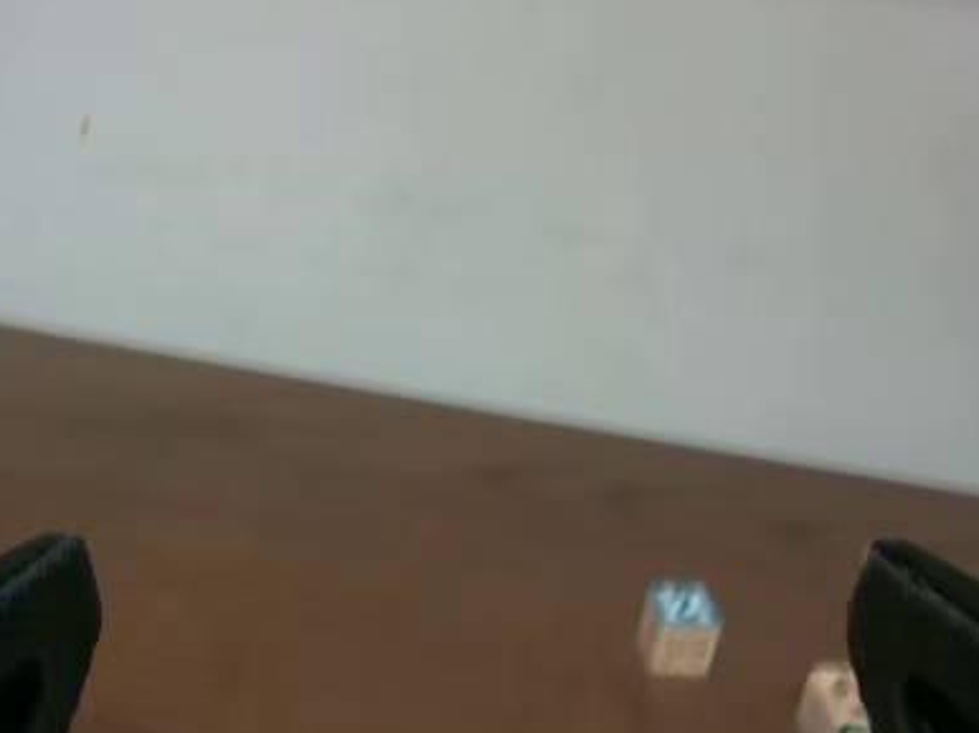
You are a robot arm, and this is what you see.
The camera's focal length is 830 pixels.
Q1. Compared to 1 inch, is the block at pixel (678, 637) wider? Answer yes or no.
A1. Yes

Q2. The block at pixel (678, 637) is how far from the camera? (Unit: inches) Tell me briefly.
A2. Around 15.7 inches.

